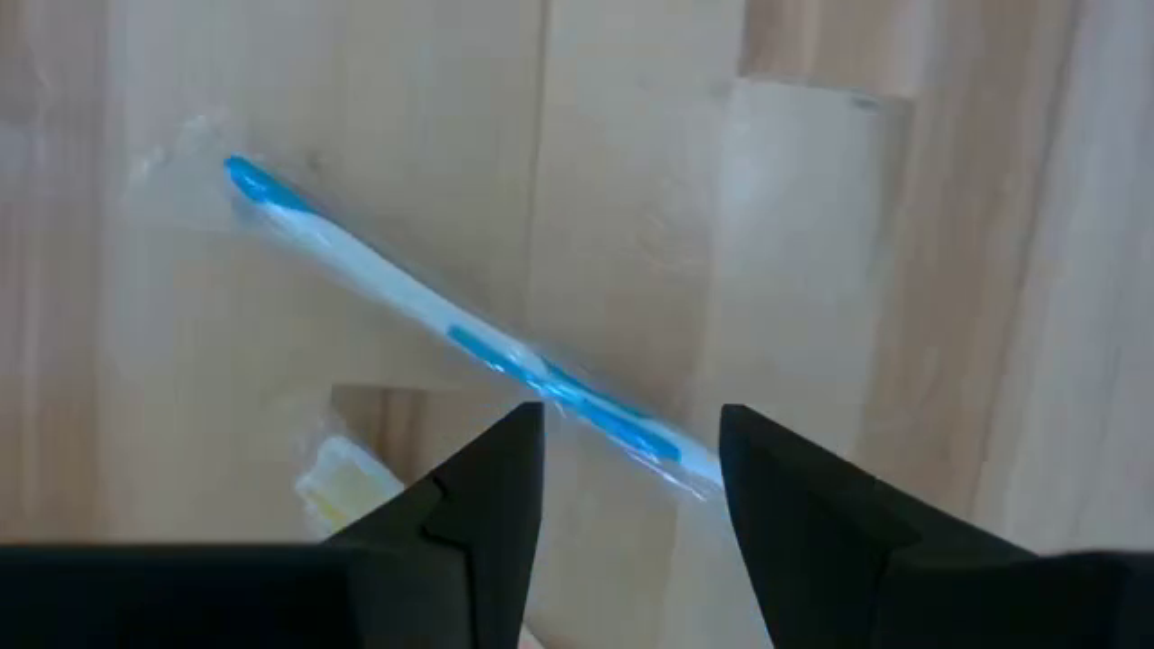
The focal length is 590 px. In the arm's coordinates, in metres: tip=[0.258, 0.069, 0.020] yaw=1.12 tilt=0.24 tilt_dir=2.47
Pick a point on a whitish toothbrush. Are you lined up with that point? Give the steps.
Whitish toothbrush: pixel (639, 431)
Going straight down, the gripper lands at: (612, 384)
Gap right in the picture ≈ 0.006 m
Gap up in the picture ≈ -0.010 m
Picture right, in the arm's axes = (cos(yaw), sin(yaw)) = (cos(1.12), sin(1.12)) = (0.436, 0.900)
Picture up, in the arm's axes = (-sin(yaw), cos(yaw)) = (-0.900, 0.436)
Move = gap right × picture right + gap up × picture up = 0.006 × (0.436, 0.900) + (-0.010) × (-0.900, 0.436) = (0.012, 0.001) m
Target = tip + move = (0.258, 0.069) + (0.012, 0.001) = (0.270, 0.070) m
Distance to move = √(0.012² + 0.001²) = 0.012 m
Lined up (within 0.02 m)? 0.012 < 0.02, so yes
